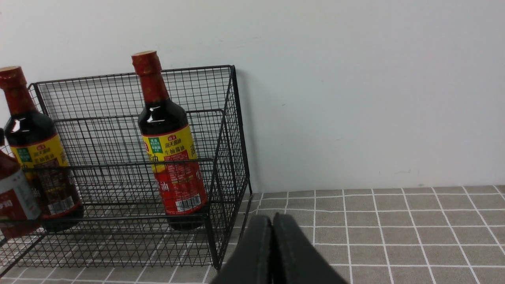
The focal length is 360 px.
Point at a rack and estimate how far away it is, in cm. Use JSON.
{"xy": [123, 236], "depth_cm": 59.3}
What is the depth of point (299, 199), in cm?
63.0
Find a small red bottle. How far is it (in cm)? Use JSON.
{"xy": [20, 209], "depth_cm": 48.7}
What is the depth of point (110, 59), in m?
0.591
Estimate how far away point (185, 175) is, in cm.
48.6
